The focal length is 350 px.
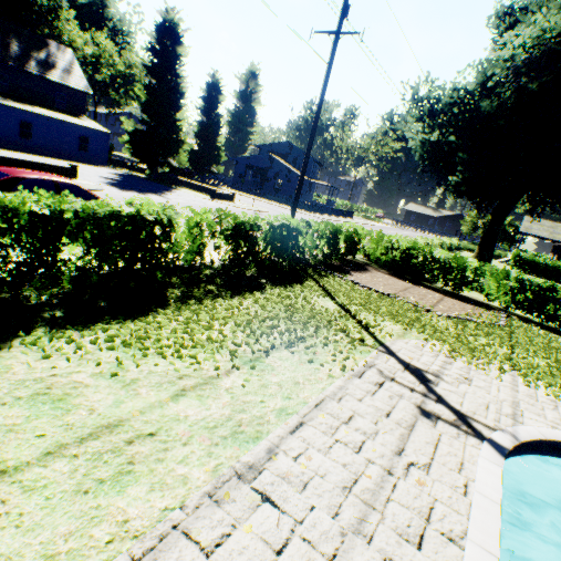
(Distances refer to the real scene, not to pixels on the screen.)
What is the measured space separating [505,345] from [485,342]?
78 centimetres

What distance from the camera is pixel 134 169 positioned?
1631 inches

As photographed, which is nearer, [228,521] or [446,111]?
[228,521]

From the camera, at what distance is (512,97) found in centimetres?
2348

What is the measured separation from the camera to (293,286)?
11.3m

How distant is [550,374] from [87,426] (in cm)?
1034

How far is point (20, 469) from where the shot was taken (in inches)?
131

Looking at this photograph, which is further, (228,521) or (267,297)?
(267,297)

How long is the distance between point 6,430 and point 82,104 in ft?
149

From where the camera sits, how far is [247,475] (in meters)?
3.81

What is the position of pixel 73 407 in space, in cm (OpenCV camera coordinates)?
(-239, 148, 420)

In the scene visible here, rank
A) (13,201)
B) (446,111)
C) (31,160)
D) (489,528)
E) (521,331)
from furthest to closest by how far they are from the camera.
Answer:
(446,111), (31,160), (521,331), (13,201), (489,528)

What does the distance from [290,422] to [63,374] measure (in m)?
3.04

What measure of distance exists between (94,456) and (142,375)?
1.51 meters

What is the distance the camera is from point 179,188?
3495cm

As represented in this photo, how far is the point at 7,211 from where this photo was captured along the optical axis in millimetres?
5757

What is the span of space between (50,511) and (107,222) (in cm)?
542

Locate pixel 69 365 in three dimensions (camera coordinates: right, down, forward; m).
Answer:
(-2.86, 1.16, 4.92)

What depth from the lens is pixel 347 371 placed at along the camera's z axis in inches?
261

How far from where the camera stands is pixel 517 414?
6.54 meters

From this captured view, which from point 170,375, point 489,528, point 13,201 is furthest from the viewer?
point 13,201

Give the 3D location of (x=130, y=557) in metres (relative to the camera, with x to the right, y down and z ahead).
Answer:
(-1.17, 2.17, 2.80)
